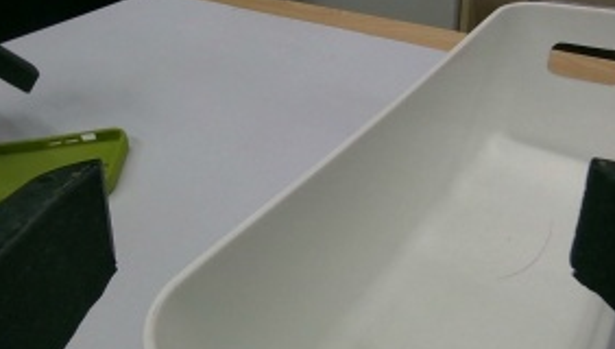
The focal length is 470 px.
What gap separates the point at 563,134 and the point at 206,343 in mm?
256

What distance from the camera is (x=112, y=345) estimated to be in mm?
226

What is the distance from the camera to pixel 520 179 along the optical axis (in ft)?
0.956

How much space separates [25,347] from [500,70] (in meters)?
0.286

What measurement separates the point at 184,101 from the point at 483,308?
0.986 ft

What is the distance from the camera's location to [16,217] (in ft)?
0.222

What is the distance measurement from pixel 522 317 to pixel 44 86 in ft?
1.537

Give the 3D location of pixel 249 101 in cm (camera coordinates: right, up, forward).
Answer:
(-5.0, 6.4, 40.7)

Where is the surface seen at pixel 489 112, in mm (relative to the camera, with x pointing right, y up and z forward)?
(117, 40, 304)

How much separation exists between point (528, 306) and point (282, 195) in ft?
0.457

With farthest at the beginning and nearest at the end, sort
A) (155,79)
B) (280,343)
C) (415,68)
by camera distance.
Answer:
(155,79)
(415,68)
(280,343)

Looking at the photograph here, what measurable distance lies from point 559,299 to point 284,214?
14.7 cm

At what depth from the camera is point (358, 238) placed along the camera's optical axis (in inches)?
8.27

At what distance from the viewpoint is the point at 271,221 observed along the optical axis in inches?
6.12

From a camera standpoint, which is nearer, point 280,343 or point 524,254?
point 280,343

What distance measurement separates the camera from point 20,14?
1.015m

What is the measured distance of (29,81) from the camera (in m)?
0.388

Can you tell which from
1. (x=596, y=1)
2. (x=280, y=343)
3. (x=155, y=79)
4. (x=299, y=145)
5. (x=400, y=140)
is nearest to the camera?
(x=280, y=343)

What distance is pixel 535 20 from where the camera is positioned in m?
0.272

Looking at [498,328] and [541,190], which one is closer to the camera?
[498,328]

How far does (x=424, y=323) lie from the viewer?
0.220 m

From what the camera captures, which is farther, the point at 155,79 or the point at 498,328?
the point at 155,79

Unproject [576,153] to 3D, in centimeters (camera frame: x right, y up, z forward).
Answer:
(16.9, 1.3, 29.9)
